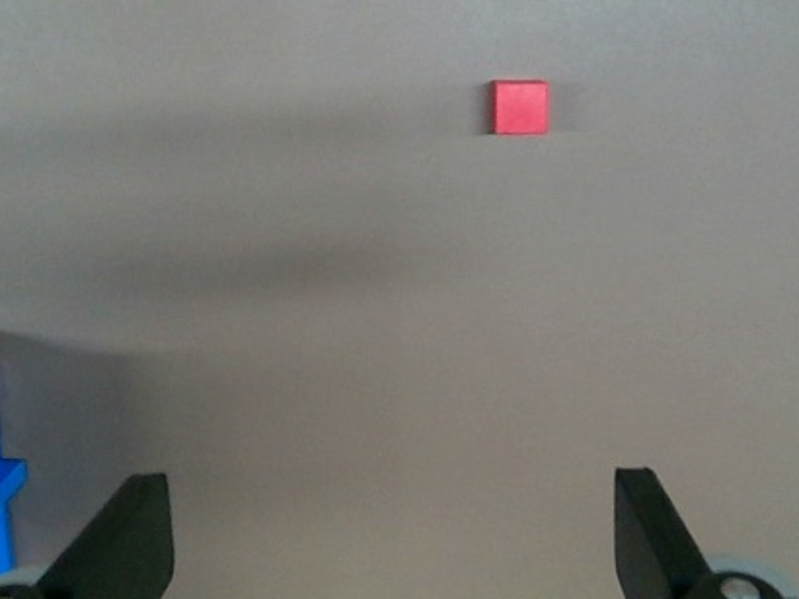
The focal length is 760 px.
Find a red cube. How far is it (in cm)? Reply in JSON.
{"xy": [519, 106], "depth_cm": 51.2}
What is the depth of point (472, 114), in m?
0.543
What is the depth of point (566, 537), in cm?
62.5
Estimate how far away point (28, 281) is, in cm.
56.9
